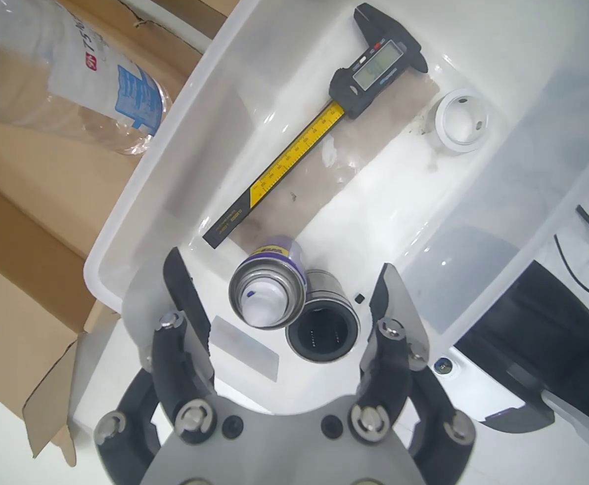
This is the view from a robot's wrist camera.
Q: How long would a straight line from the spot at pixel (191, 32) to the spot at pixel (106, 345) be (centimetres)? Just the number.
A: 31.8
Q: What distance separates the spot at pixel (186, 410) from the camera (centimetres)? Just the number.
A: 5.6
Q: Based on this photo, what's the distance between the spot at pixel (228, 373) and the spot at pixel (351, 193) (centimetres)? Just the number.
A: 17.3
